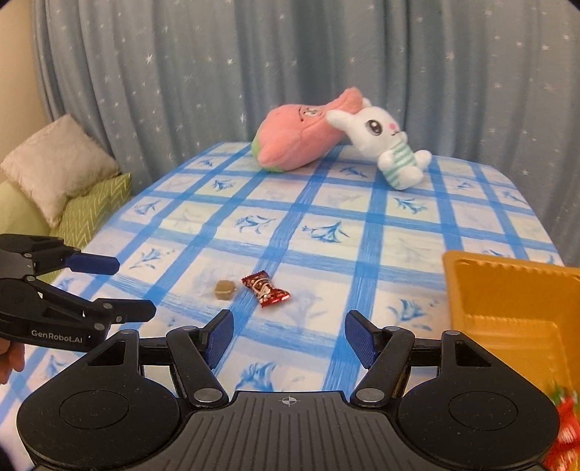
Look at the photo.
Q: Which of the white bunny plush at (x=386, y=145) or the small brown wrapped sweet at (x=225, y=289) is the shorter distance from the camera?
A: the small brown wrapped sweet
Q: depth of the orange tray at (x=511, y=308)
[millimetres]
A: 225 mm
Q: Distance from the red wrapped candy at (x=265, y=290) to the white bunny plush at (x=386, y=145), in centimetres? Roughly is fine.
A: 31 cm
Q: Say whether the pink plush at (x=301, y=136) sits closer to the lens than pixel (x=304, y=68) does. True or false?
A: true
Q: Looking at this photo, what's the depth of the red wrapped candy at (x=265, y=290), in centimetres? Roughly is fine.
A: 29 cm
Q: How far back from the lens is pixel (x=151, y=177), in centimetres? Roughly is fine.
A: 108 cm
